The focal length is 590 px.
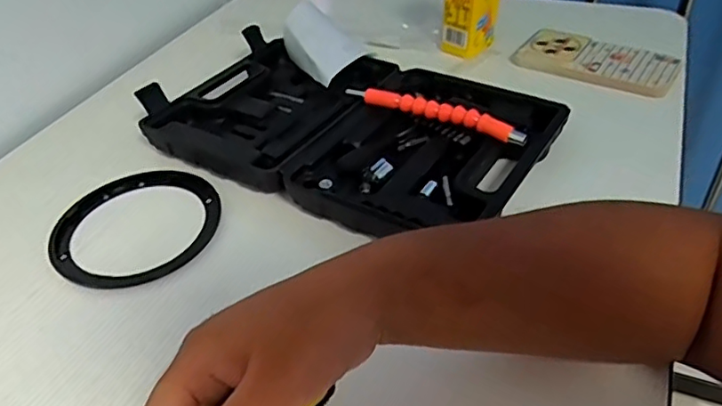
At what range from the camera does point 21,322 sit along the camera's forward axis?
0.408 meters

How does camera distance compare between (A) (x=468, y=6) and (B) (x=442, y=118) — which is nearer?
(B) (x=442, y=118)

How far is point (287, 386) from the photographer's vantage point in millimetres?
232

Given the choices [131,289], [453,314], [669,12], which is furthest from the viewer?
[669,12]

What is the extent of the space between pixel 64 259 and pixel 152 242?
68 millimetres

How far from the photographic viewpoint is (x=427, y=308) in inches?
10.78

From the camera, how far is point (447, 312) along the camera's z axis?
10.95 inches

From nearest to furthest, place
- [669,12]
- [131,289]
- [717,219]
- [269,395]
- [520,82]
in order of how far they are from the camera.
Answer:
[269,395] → [717,219] → [131,289] → [520,82] → [669,12]

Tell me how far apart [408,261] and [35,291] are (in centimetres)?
31.0

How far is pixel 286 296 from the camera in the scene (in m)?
0.251

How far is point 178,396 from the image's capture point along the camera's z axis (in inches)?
9.70

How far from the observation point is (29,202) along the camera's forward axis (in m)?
0.529

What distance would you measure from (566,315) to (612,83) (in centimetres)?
38.5

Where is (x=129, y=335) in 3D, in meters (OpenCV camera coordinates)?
(-0.156, 0.089, 0.396)

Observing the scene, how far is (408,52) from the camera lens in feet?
2.280

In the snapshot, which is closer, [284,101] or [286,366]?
[286,366]

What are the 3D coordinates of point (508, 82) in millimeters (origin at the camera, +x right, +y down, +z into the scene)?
(173, -142, 693)

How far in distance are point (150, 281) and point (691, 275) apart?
0.353 meters

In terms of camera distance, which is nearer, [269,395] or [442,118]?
[269,395]

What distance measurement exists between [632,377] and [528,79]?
0.406 meters

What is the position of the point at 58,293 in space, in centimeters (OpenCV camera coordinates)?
(-21.9, 6.5, 42.6)

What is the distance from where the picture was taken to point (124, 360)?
1.249ft

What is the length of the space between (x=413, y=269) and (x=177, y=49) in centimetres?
66.7
